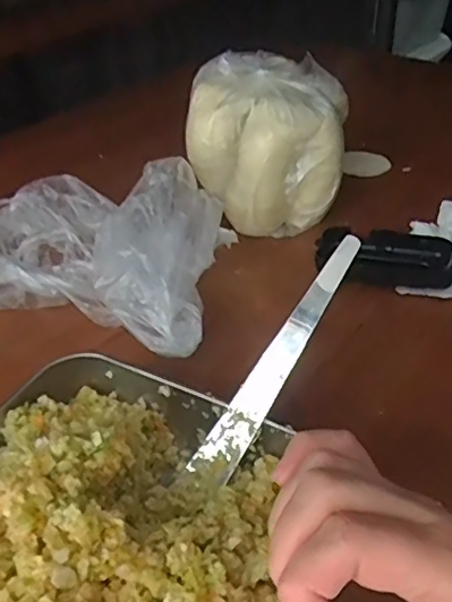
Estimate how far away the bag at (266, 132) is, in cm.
57.7
